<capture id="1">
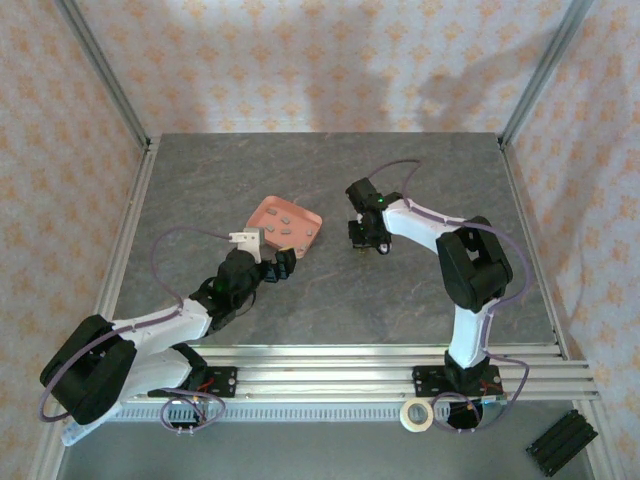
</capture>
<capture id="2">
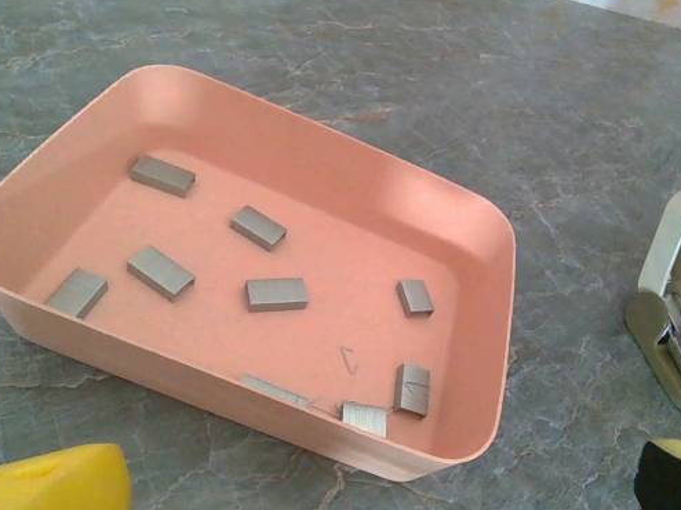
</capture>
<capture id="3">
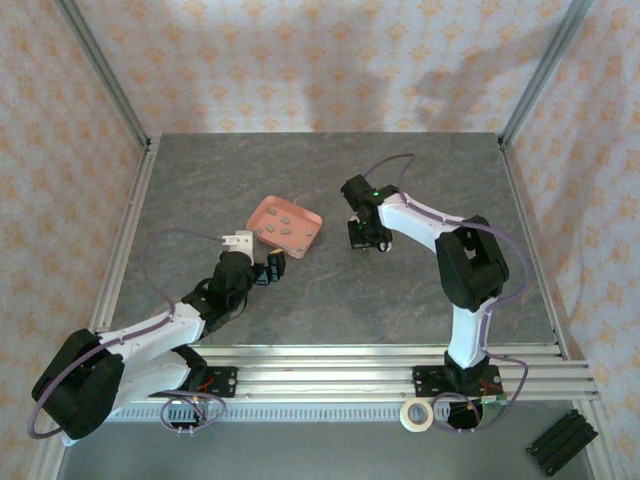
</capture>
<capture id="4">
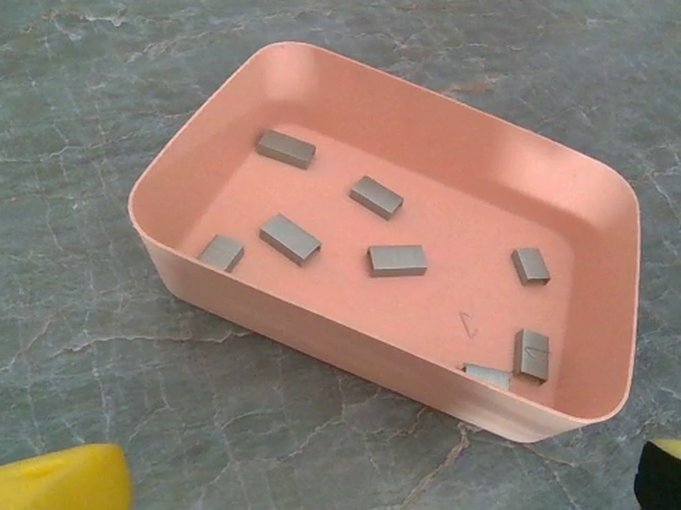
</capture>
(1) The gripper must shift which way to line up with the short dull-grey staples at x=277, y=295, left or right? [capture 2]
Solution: Left.
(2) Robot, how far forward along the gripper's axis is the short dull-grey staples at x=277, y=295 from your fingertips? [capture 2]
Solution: Around 13 cm.
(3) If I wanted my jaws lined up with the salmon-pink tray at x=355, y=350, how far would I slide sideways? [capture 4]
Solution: Left by 1 cm.
